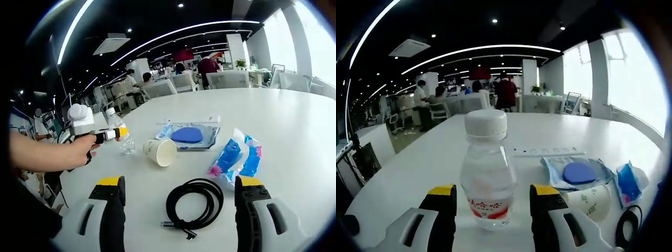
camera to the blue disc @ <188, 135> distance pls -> From where the picture was taken, the blue disc @ <188, 135> is about 37.1 centimeters away.
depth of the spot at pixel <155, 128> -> The z-distance from the camera to the spot at pixel <155, 128> is 52.4 centimeters.
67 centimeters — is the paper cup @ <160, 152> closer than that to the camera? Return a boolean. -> True
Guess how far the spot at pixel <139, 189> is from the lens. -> The depth of the spot at pixel <139, 189> is 24.3 centimeters.
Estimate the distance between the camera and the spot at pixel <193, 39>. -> From the lens, the spot at pixel <193, 39> is about 421.6 centimeters away.
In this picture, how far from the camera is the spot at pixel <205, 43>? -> From the lens, the spot at pixel <205, 43> is about 447.1 centimeters away.
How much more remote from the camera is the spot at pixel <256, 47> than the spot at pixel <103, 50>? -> Along the depth axis, the spot at pixel <256, 47> lies beyond the spot at pixel <103, 50> by 51.3 centimeters.
